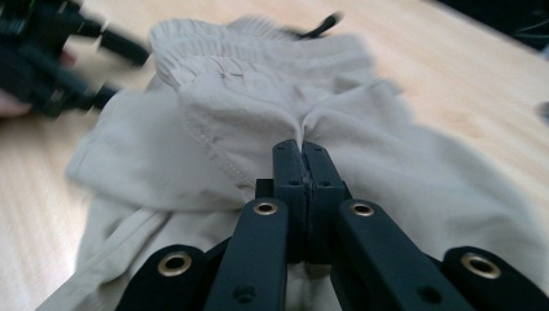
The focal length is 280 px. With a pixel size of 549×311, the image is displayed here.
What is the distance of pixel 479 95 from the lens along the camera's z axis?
0.28 m

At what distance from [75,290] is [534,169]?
0.35 m

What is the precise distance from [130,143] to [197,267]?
0.590 feet

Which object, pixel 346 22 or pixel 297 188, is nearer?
pixel 297 188

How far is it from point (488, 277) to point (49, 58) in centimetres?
25.4

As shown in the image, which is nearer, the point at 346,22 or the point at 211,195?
the point at 211,195

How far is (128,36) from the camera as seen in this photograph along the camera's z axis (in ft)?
0.86

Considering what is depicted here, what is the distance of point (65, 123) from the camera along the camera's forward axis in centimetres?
24.2

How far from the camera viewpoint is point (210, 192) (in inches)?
7.40

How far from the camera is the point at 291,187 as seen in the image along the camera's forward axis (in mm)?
81

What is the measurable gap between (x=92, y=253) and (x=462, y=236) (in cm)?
23.7

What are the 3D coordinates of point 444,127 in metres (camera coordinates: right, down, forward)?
(0.158, -0.025, 0.259)

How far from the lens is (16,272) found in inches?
6.88

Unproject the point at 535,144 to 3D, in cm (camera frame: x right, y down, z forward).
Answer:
(23.6, -1.0, 25.2)

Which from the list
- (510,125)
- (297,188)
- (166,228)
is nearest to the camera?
(297,188)

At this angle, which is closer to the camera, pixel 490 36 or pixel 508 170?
pixel 508 170

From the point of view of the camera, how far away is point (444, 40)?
33.5cm

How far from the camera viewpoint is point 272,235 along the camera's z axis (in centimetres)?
6.3

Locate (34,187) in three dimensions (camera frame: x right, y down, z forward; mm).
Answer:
(-178, 24, 207)

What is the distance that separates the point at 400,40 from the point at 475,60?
8.5 cm

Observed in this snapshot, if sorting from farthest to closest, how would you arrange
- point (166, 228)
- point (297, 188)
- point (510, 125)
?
point (510, 125)
point (166, 228)
point (297, 188)

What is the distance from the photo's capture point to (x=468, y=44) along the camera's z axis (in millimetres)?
334

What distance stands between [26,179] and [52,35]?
113mm
